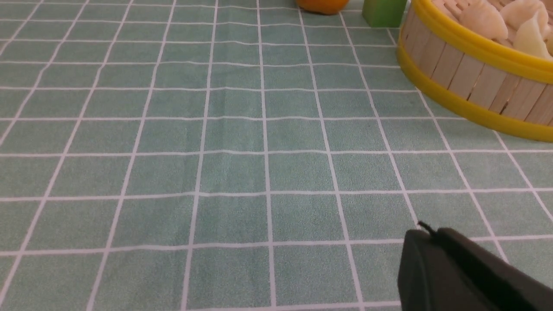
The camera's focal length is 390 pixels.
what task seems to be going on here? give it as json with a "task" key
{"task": "moving or picking up items on a table, though the exact goal isn't clear"}
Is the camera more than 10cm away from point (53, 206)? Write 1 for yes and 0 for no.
1
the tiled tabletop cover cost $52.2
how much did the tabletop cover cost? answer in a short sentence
the tabletop cover cost $52.2.
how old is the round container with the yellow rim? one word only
unknown
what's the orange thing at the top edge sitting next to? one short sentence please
it's next to a green object on the tabletop.
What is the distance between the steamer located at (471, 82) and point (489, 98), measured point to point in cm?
Around 1.9cm.
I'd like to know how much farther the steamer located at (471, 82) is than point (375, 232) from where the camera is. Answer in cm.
6.9cm.
